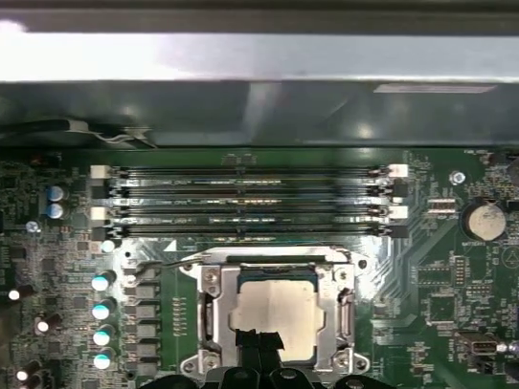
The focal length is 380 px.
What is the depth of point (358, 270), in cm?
20.8
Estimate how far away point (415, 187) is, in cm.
20.8
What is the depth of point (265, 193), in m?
0.205
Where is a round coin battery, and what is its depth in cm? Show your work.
Pixel: (482, 220)
Endpoints: (462, 222), (507, 222)
Size in pixels = 507 - 462 = 45 px
Actual size: about 2.4 cm
Distance = focal length * actual size / size in pixels = 380 * 2.4 / 45 = 20.3 cm
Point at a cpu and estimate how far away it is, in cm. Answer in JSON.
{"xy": [285, 318], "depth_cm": 20.0}
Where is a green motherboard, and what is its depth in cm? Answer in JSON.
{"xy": [437, 304], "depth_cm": 21.0}
